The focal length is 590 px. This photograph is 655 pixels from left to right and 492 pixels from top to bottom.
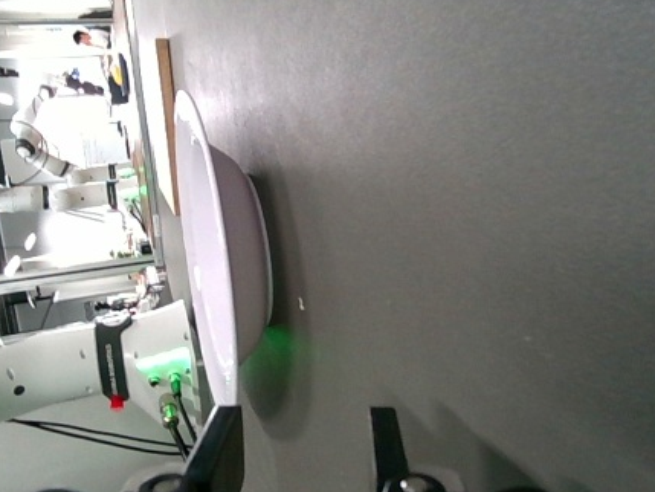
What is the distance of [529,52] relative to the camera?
116 mm

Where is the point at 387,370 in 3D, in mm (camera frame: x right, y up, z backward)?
(21, -43, -206)

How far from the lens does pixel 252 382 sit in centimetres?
46.5

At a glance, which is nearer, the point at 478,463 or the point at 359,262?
the point at 478,463

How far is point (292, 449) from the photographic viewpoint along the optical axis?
0.362 m

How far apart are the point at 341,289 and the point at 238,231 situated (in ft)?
0.314

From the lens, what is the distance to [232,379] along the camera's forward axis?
1.072 feet

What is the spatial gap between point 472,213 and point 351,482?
0.534 feet

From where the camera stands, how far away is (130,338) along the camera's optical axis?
0.893 m

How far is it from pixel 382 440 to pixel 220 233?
177 mm

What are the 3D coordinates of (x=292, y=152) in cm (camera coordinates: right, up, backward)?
(-1.7, 4.5, -28.2)

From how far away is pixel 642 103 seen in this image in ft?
0.304

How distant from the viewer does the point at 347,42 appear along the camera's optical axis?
0.201m

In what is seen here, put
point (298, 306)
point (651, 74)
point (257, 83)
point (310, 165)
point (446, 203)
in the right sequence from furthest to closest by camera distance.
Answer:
point (257, 83) > point (298, 306) > point (310, 165) > point (446, 203) > point (651, 74)

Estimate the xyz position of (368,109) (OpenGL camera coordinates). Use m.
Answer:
(0.013, 0.045, -0.192)

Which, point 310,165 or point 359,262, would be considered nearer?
point 359,262

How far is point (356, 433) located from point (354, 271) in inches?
2.82

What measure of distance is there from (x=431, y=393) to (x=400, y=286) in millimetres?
34

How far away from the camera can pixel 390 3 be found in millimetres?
168

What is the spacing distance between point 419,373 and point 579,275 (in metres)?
0.081

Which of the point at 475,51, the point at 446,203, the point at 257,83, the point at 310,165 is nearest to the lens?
the point at 475,51

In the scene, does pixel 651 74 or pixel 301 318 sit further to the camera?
pixel 301 318

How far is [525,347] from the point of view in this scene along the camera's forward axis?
0.424 ft
